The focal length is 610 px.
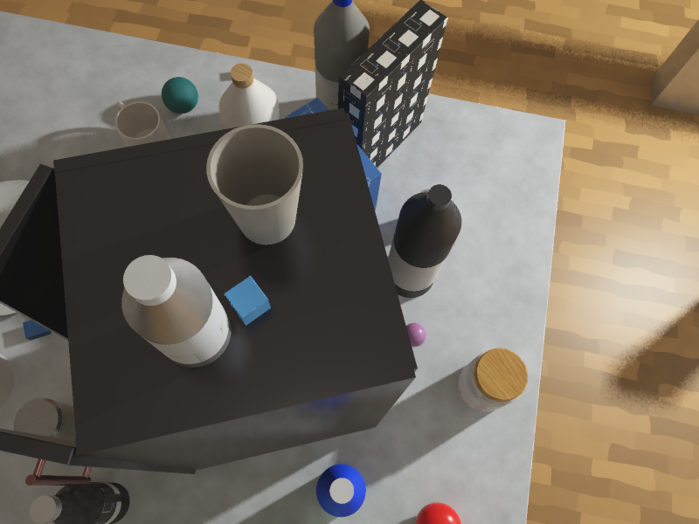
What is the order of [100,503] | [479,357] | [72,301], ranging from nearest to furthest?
[72,301] < [100,503] < [479,357]

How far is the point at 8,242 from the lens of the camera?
54.8 cm

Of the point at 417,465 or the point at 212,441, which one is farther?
the point at 417,465

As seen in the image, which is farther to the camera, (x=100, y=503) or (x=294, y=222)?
(x=100, y=503)

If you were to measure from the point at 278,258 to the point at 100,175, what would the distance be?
18.9 centimetres

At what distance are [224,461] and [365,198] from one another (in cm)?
53.4

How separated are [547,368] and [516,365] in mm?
948

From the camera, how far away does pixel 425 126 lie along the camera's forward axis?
1173 mm

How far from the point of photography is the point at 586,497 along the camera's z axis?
1.657 metres

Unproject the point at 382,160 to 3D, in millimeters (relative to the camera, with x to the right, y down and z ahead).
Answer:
(61, -189, 1128)

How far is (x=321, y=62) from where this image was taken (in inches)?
38.85

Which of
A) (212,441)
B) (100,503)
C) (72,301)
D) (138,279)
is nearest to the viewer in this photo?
(138,279)

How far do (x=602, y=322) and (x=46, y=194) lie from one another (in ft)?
5.408

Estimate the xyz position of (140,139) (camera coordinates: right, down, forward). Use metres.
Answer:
(-0.359, -0.211, 1.046)

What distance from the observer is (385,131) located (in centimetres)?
103.1

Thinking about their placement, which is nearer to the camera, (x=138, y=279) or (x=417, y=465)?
(x=138, y=279)

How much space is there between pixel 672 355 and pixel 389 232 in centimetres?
117.7

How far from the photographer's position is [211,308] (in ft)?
1.445

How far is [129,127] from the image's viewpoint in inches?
43.67

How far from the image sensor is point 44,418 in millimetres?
849

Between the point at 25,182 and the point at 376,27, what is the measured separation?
1462 millimetres

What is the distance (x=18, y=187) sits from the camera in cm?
108.2

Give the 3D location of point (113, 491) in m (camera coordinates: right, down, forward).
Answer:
(-0.338, 0.328, 0.872)
